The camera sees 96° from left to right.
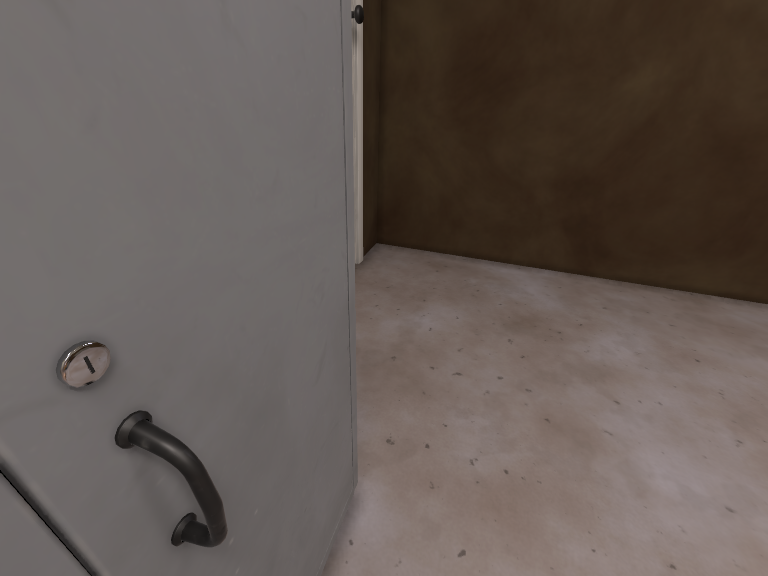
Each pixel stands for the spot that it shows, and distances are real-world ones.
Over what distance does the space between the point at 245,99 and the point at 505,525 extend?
87.0cm

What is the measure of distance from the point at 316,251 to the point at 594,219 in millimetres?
1666

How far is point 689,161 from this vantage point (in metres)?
1.41

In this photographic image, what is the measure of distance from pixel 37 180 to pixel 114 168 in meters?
0.03

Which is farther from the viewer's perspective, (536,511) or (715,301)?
(715,301)

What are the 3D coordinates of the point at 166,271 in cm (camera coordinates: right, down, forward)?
(-12.6, -1.0, 19.8)

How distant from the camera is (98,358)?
16.7 cm

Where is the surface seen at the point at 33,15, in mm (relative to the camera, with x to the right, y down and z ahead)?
(-128, -100, 126)

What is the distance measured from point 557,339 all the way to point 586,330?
0.15 meters

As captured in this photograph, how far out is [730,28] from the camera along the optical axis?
1.20m

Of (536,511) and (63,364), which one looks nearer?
(63,364)

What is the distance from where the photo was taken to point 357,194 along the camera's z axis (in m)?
1.62

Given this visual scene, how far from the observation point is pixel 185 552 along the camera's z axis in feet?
0.85

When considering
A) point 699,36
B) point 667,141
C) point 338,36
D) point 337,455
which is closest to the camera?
point 338,36

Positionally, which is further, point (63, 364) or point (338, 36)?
point (338, 36)

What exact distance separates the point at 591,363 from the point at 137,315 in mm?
1320

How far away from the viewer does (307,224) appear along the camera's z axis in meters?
0.34

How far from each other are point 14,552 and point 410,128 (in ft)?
5.93

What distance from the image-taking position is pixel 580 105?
1437 millimetres

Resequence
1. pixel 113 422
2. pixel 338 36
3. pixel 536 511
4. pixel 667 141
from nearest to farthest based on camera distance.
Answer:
pixel 113 422, pixel 338 36, pixel 536 511, pixel 667 141

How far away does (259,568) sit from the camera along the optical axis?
0.38 m

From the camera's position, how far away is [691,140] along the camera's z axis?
1.38 m

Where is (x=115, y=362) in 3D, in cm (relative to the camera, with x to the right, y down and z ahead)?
(-14.0, 3.9, 17.9)
